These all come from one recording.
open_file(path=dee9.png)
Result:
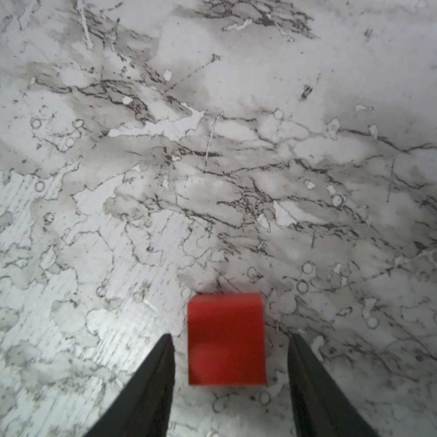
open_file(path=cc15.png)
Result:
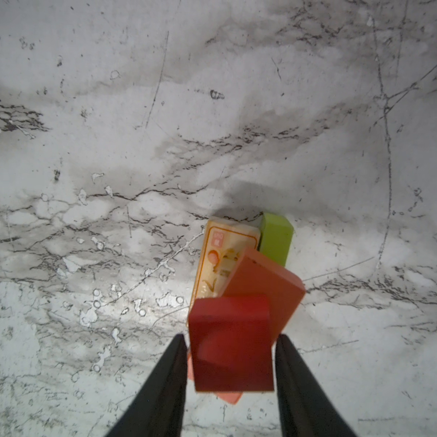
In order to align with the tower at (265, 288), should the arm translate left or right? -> Right, no doubt.
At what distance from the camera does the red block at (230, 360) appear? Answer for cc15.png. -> Close to 9 centimeters.
